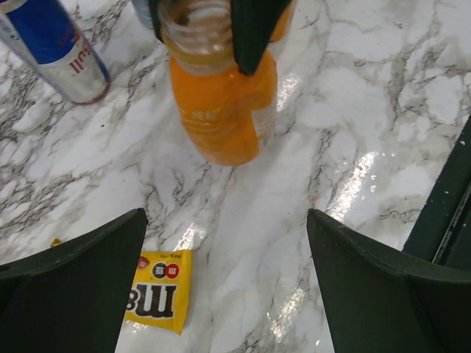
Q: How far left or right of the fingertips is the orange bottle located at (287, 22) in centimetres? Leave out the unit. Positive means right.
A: 5.9
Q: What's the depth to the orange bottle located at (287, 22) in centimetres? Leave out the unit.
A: 30.0
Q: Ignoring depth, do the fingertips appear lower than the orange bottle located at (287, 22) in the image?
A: yes
